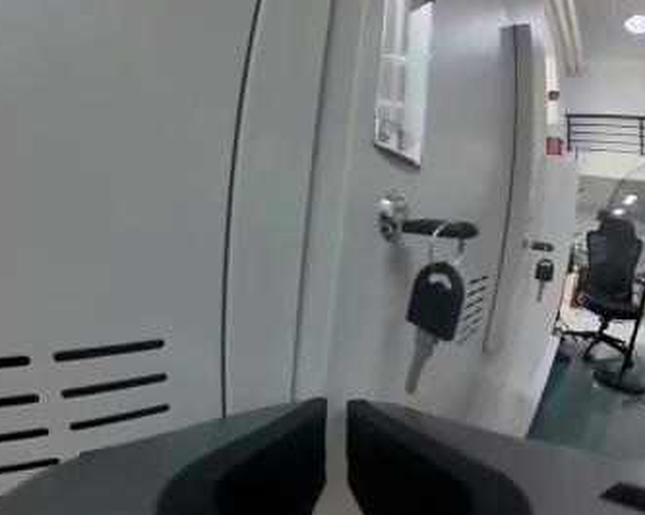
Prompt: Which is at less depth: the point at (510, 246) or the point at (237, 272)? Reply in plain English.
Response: The point at (237, 272) is nearer the lens.

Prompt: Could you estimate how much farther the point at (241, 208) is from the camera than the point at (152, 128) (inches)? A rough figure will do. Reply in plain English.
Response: By about 1 in.

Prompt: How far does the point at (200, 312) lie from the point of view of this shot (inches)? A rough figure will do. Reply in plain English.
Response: Depth: 3 in.

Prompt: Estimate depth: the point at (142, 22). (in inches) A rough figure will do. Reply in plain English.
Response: It's roughly 2 in from the lens.

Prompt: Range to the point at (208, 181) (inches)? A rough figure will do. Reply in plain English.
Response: Its depth is about 3 in.

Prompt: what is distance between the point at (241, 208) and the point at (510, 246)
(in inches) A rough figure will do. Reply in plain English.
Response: roughly 13 in

